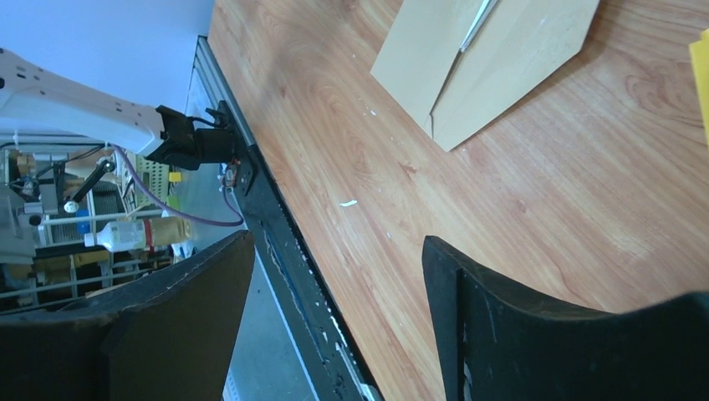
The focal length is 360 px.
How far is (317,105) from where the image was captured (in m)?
0.45

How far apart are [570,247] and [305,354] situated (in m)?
0.40

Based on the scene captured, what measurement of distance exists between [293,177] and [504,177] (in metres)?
0.31

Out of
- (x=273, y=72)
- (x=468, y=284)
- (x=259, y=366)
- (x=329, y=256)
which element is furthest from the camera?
(x=259, y=366)

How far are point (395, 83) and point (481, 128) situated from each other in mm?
105

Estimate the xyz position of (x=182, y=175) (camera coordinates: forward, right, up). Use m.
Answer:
(0.980, -0.461, 0.062)

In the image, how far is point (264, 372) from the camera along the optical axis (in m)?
0.64

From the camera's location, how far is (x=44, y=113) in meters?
0.42

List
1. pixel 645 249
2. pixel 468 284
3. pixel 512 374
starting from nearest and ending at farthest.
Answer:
pixel 512 374 < pixel 468 284 < pixel 645 249

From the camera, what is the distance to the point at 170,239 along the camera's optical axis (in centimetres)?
93.6

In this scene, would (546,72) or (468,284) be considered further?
(546,72)

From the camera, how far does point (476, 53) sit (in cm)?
27.2

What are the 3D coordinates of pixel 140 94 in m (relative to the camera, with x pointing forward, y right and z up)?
(0.827, -0.488, 0.241)

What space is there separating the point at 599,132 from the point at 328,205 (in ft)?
0.97

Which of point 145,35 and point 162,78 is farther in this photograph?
point 162,78

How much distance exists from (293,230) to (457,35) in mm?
341

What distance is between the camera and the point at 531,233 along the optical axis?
9.89 inches

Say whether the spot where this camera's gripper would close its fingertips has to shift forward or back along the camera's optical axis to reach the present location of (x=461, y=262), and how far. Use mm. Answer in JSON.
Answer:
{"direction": "back", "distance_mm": 43}

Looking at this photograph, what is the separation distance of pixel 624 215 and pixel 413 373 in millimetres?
240

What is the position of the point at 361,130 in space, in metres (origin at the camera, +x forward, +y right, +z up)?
(0.385, 0.011, 0.073)

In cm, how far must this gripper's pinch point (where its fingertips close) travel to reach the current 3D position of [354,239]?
26.3

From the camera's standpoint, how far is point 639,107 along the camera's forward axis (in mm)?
198

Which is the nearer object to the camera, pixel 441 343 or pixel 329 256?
pixel 441 343

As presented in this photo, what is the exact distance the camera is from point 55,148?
2.641 feet

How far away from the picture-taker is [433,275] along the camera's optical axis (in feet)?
0.42

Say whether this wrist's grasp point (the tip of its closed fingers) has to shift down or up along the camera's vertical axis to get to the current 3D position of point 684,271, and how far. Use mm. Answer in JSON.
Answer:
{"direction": "down", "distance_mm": 21}

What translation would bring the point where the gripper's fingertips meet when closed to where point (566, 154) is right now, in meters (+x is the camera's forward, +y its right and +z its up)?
(0.080, 0.145, 0.047)
